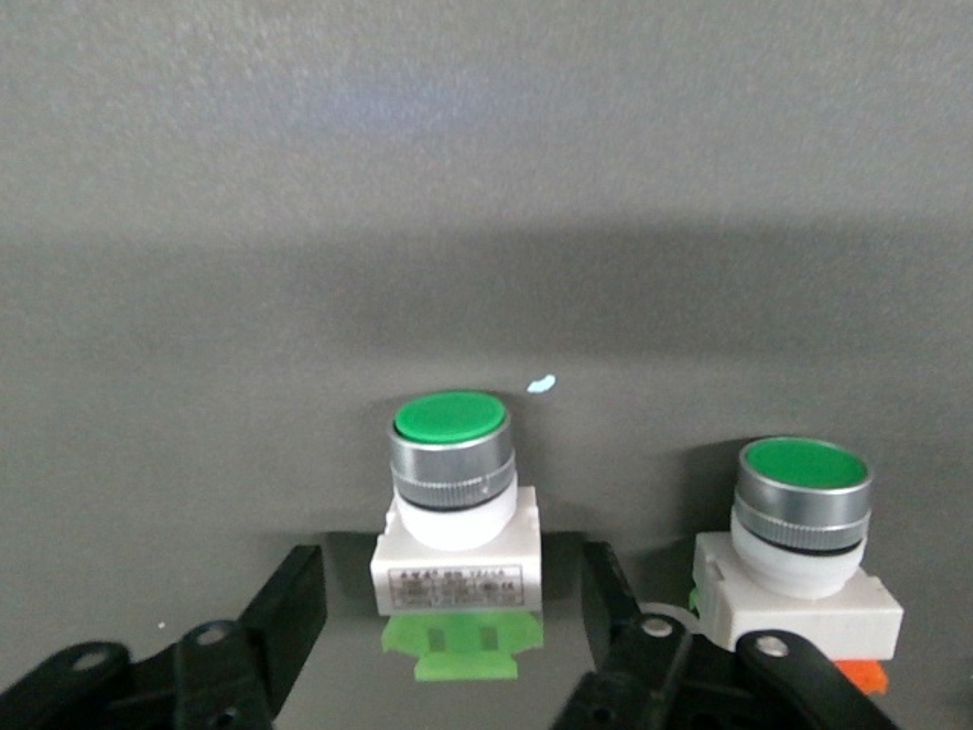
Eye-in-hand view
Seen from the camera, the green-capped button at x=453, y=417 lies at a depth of 12.7 cm.
